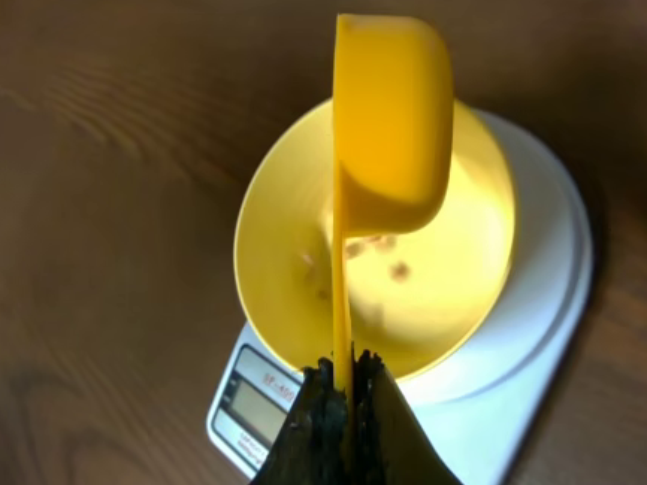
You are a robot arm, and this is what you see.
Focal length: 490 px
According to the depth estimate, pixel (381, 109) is 11.1 cm from the camera.
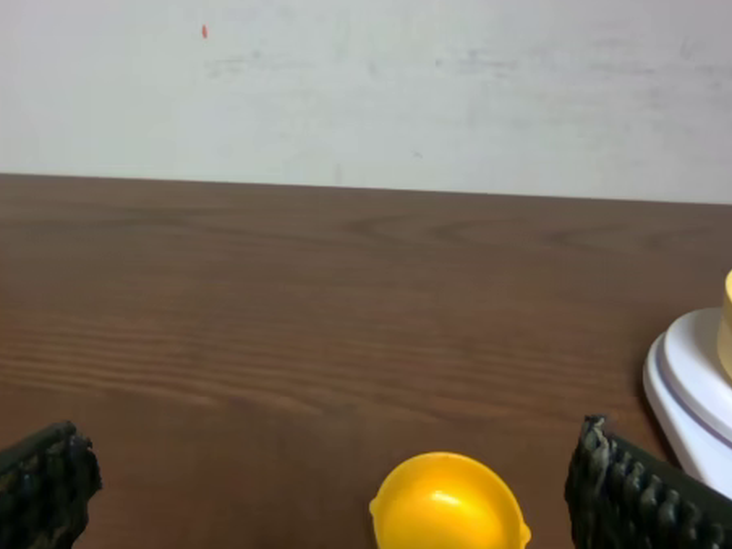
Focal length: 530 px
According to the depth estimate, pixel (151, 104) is 58.2 cm from the camera.
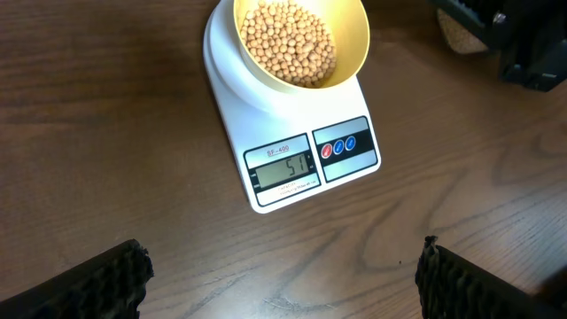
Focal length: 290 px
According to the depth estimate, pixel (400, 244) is 32.7 cm from the camera.
